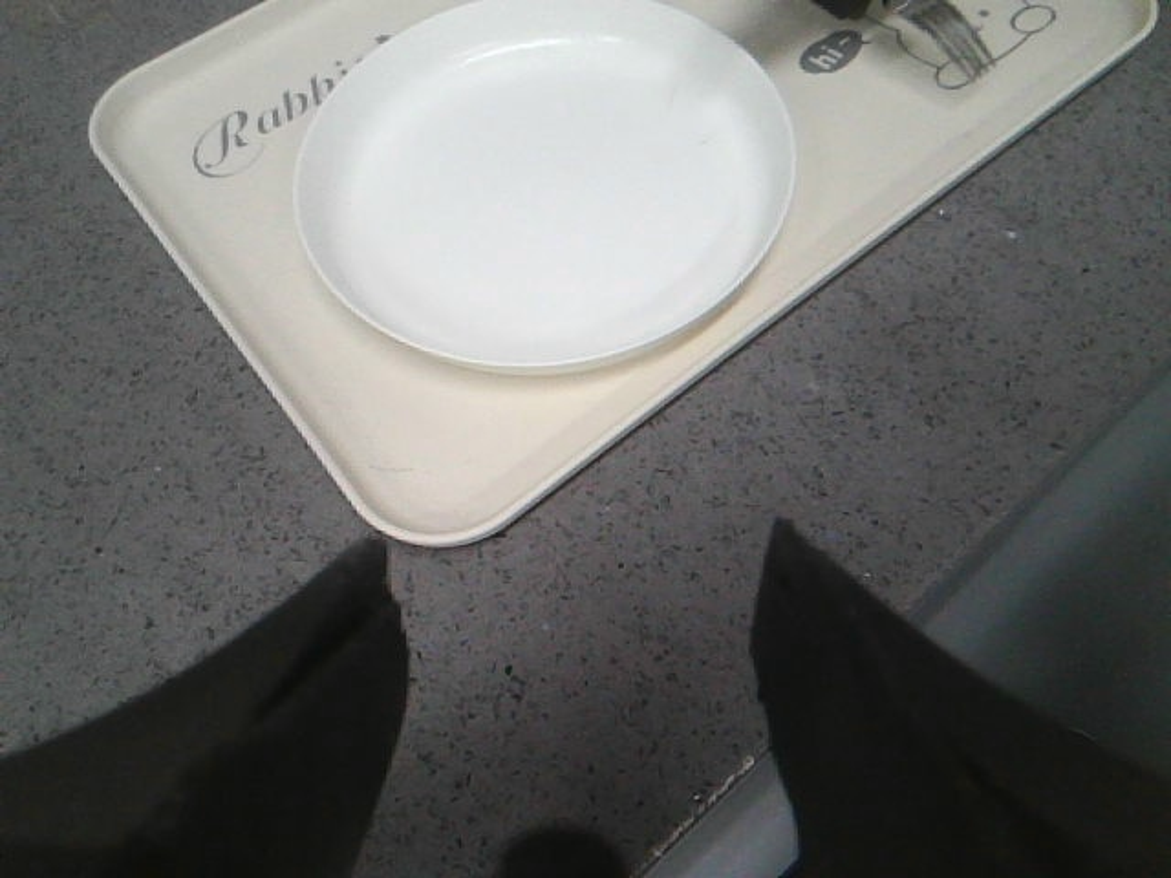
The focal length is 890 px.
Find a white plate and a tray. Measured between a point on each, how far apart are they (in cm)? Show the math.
White plate: pixel (542, 183), depth ≈ 34.6 cm
Tray: pixel (441, 449), depth ≈ 29.5 cm
Difference across the image ≈ 10.4 cm
Depth difference = 34.6 − 29.5 = 5.1 cm
Straight-line distance = √(difference across the image² + depth difference²) = √(10.4² + 5.1²) = 11.6 cm
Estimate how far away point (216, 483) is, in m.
0.296
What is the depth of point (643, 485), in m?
0.285
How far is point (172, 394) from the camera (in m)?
0.315
